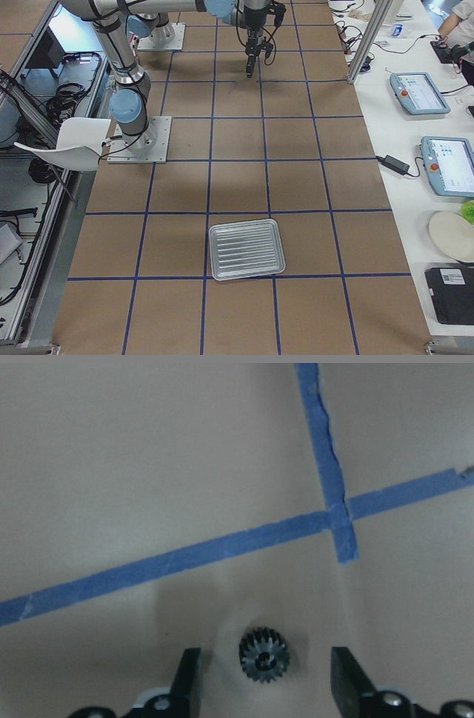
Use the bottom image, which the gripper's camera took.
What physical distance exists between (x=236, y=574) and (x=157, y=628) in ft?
0.14

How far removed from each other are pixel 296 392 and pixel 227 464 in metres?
0.04

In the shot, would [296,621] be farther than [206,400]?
Yes

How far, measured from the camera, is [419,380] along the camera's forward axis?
143 millimetres

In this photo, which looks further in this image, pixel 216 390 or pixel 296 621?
pixel 296 621

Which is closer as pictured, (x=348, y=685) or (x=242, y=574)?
(x=348, y=685)

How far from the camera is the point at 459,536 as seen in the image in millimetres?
157

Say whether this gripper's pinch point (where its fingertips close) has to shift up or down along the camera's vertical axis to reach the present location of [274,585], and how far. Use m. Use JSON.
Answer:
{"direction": "up", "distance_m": 0.038}

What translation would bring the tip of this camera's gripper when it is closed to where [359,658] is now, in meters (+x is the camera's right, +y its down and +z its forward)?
(0.045, -0.001, 0.004)

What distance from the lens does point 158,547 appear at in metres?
0.15

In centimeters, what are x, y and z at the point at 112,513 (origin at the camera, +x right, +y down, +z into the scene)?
(-5.2, -1.2, 14.3)

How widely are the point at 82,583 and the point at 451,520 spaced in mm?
166

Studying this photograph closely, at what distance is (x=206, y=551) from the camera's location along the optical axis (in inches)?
5.85

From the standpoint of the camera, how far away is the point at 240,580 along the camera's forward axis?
0.15 m

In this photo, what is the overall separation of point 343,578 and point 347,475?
0.05 meters

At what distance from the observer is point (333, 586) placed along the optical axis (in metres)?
0.16

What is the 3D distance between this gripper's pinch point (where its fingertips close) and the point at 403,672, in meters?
0.07

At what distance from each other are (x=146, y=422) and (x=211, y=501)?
0.133 ft

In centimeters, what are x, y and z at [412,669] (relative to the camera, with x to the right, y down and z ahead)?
(8.5, 6.3, 16.8)

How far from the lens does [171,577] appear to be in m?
0.15

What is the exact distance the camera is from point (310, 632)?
0.16m

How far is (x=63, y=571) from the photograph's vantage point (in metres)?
0.14

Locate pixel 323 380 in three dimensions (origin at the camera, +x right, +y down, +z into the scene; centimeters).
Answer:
(3.5, -6.6, 14.0)

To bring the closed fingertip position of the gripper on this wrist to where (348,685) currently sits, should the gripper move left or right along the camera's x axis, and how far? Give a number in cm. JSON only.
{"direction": "right", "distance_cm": 2.8}
